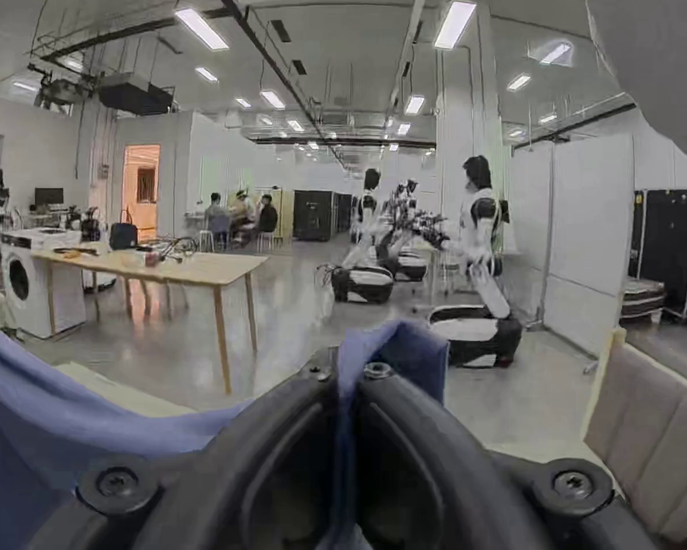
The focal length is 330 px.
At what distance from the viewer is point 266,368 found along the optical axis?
7.409 ft

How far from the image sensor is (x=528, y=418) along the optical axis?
1596 mm

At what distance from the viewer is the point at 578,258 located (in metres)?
2.27

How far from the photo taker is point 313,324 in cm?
314.5

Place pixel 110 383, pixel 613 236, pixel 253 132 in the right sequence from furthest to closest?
pixel 253 132 > pixel 613 236 > pixel 110 383

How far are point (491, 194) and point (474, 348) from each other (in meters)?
1.07

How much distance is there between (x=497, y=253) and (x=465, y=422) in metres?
1.26

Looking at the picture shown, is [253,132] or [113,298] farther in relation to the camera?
[253,132]

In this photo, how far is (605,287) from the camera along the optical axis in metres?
1.95

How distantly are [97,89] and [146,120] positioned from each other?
5.238 feet

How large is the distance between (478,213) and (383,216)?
1.66 m

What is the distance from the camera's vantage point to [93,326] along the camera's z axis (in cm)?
239.3

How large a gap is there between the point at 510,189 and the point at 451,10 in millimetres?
2166

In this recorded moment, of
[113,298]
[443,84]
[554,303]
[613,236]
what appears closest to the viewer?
[613,236]

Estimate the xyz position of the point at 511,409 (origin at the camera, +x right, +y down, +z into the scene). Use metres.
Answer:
(0.983, 0.844, 1.705)

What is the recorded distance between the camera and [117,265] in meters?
1.75

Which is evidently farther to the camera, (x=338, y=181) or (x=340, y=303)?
(x=338, y=181)

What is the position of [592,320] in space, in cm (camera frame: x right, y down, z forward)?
(194.9, 45.4, 208.9)

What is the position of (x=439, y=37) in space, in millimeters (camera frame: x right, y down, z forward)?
(1245, -2958, 3243)

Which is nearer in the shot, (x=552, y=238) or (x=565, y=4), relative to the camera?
(x=552, y=238)

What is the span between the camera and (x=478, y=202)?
2.01 m

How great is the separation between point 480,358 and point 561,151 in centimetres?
194.4

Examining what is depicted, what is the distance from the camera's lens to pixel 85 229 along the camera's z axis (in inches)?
120.82
